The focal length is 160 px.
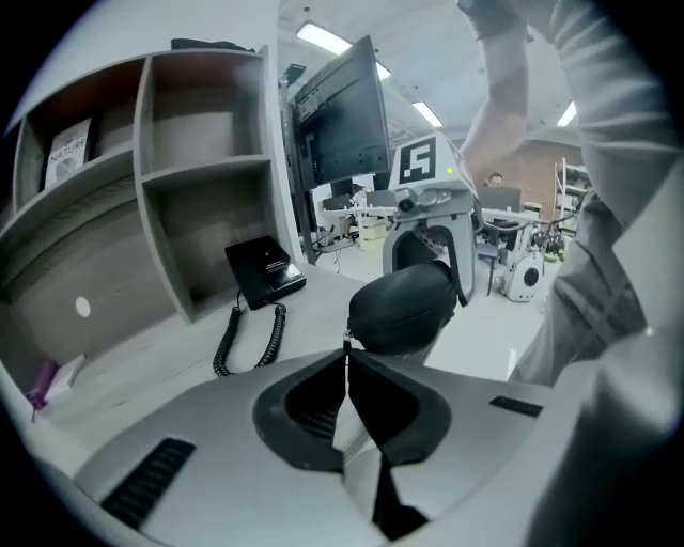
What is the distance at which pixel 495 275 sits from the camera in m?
1.522

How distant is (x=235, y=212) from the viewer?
353 millimetres

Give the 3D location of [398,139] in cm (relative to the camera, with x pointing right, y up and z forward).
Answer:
(158.0, 397.6, 388.1)

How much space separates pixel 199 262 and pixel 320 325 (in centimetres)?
34.9

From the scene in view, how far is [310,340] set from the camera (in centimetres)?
19.5

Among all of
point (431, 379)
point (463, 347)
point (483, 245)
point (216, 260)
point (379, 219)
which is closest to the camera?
point (431, 379)

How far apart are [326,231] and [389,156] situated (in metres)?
0.594

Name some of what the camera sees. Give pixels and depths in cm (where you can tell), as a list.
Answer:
- dark monitor (342,127): 62.3 cm
- black desk phone (264,268): 31.1 cm
- case (401,309): 10.5 cm
- coiled cord (275,338)

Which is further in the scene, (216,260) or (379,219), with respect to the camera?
(379,219)

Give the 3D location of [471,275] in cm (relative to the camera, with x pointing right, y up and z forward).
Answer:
(11.6, -0.3, 12.5)

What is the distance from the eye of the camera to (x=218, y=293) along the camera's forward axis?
1.119 feet

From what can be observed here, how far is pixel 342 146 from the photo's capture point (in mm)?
667

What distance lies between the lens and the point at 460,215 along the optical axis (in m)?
0.144

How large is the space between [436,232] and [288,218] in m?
0.319

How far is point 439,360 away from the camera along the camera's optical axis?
84.1cm

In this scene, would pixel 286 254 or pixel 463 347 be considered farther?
pixel 463 347

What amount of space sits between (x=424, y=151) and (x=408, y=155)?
0.88 inches

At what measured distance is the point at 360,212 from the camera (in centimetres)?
272.9
